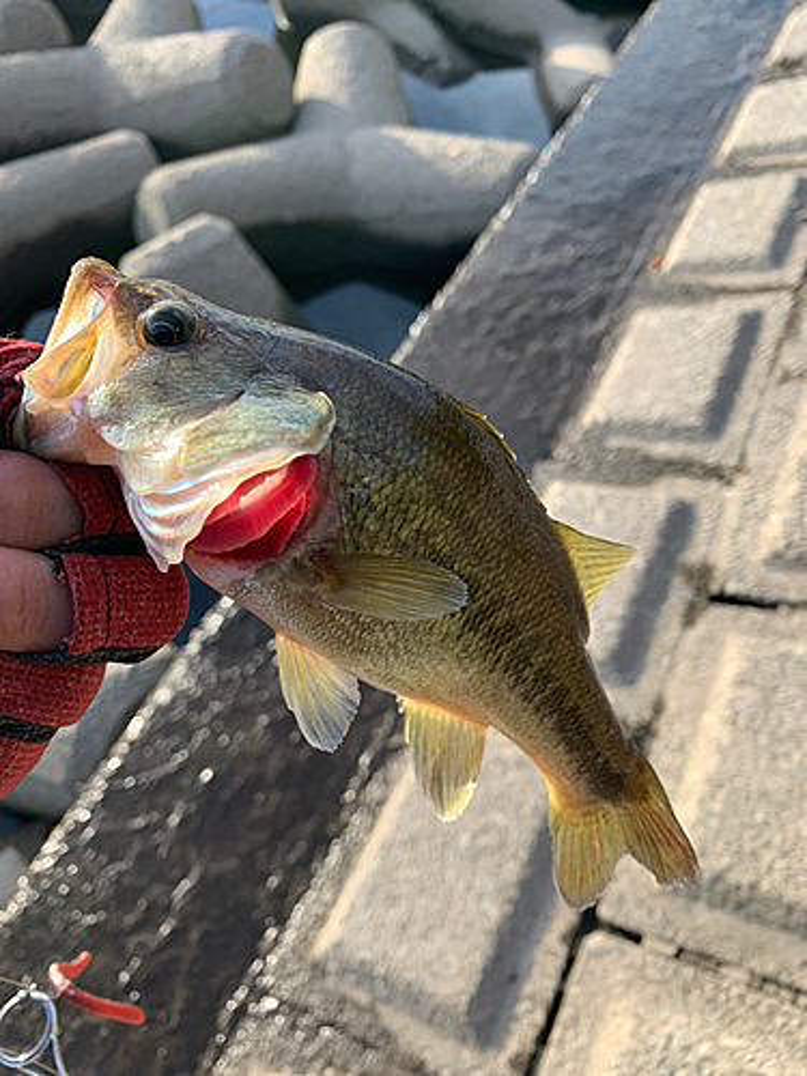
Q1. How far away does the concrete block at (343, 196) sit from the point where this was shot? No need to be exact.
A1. I'd say 373 cm.

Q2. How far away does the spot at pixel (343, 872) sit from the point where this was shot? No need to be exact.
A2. I'd say 187 cm.

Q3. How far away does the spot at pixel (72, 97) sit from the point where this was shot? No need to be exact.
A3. I'd say 400 cm.

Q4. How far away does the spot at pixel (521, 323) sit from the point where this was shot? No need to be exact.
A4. I'd say 272 cm.

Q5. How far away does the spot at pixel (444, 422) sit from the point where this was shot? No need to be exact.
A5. I'd say 125 cm.

